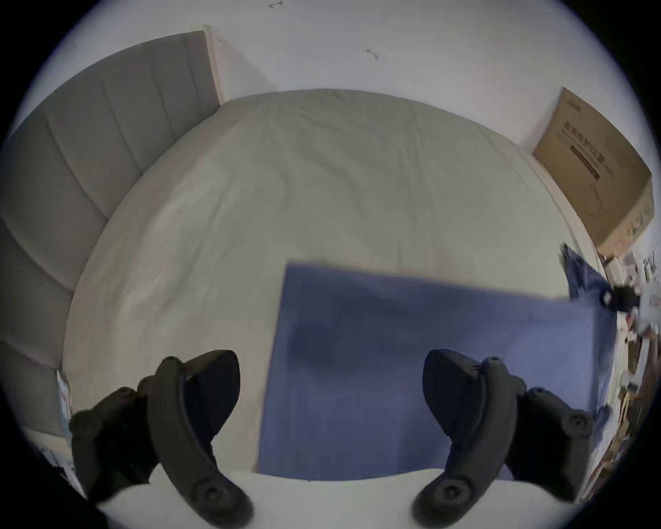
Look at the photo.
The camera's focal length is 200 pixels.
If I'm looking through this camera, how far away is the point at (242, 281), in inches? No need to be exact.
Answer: Roughly 7 in.
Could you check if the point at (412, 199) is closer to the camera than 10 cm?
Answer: Nope.
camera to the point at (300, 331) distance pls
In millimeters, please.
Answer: Roughly 145 mm.
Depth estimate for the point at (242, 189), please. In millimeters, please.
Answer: Roughly 227 mm.
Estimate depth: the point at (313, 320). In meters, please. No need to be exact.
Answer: Roughly 0.15 m.
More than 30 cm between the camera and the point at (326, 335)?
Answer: Nope.
